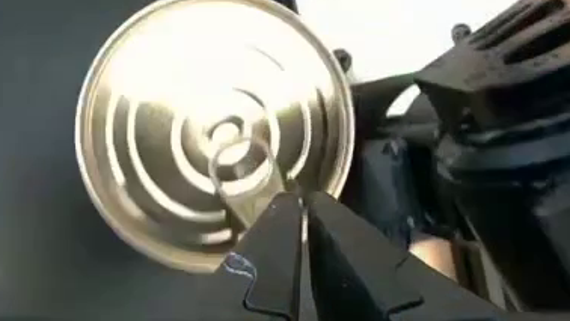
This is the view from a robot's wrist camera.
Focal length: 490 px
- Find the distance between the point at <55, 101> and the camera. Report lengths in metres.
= 0.179
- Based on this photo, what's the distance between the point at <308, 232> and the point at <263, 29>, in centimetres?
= 7.1
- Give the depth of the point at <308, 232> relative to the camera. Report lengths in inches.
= 3.8
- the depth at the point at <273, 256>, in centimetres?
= 7.3
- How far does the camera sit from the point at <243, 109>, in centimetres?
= 14.2
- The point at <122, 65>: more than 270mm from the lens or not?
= No
